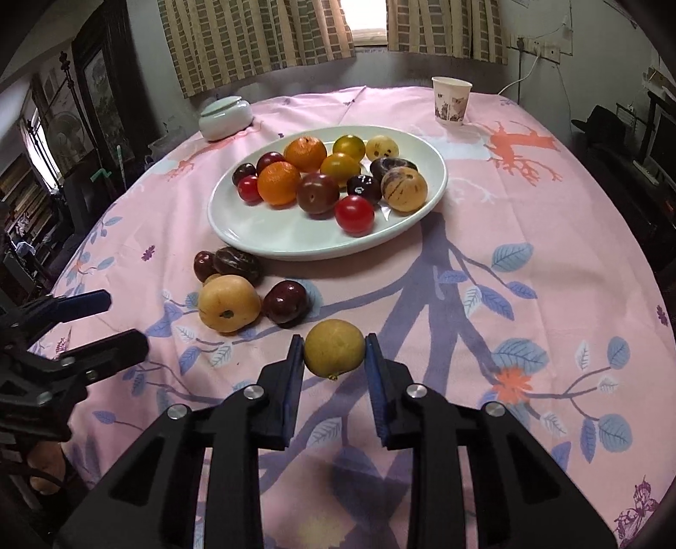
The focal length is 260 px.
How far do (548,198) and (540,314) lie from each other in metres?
0.160

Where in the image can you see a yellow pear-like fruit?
(228, 302)

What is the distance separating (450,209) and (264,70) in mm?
1119

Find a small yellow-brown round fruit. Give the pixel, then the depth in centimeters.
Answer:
[333, 347], 11.3 centimeters

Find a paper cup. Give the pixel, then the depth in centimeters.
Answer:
[451,100], 34.4 centimeters

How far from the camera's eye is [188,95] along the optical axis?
0.999 metres

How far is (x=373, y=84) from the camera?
3.078 ft

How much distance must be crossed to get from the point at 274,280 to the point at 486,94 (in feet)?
2.366

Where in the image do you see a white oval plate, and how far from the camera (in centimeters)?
[271, 235], 24.2 centimeters

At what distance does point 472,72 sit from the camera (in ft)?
2.475

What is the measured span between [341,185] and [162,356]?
0.236 m

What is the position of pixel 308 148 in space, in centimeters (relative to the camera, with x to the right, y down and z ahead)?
(-3.1, -13.6, 25.8)

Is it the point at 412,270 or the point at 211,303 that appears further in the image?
the point at 412,270

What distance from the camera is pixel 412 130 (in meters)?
0.375

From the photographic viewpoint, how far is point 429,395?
7.3 cm

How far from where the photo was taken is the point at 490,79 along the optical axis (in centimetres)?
74.3

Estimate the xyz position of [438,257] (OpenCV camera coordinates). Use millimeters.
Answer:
(81, -14, 201)

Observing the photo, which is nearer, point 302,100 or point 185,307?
point 185,307

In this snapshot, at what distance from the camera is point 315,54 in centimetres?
78.9

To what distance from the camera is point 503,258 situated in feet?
0.611

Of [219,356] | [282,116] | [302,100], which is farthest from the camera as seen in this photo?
[302,100]
